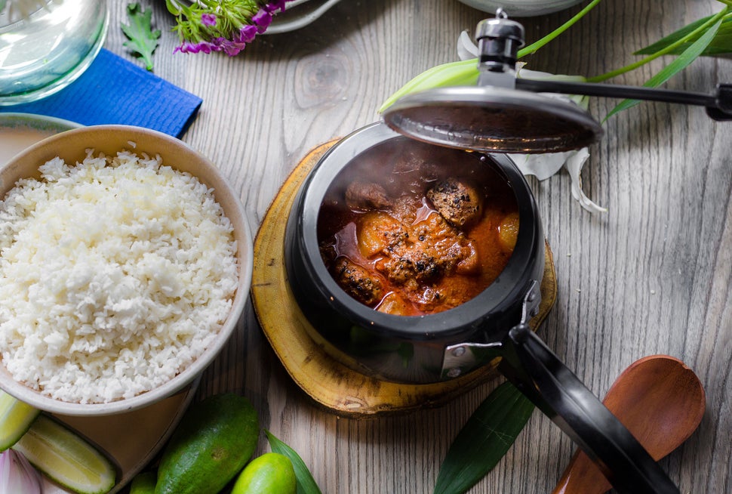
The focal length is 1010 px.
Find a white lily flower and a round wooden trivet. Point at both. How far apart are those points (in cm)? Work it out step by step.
White lily flower: pixel (545, 159), depth ≈ 90.5 cm
Round wooden trivet: pixel (312, 356), depth ≈ 82.6 cm
Difference in the image plane ≈ 26.3 cm
Depth difference = 90.5 − 82.6 = 7.9 cm
Total distance = √(difference in the image plane² + depth difference²) = √(26.3² + 7.9²) = 27.5 cm
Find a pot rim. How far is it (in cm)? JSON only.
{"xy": [417, 323], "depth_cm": 73.5}
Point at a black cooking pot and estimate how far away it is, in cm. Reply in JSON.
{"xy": [394, 331], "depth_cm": 73.3}
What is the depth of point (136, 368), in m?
0.76
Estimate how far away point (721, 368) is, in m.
0.89
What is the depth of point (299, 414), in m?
0.86
